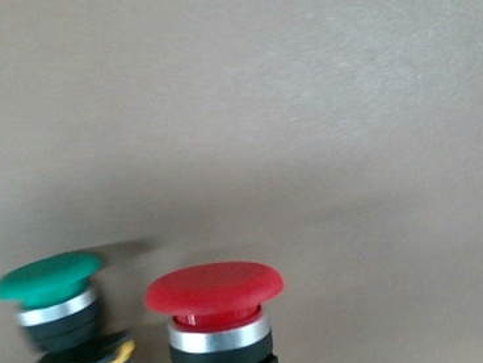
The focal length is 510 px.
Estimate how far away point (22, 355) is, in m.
0.22
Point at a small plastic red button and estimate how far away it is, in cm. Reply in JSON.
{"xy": [211, 297], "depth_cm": 13.5}
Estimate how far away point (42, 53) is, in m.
0.20
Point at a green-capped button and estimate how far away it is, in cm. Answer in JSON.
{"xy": [54, 280], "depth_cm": 18.8}
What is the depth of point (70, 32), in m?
0.20
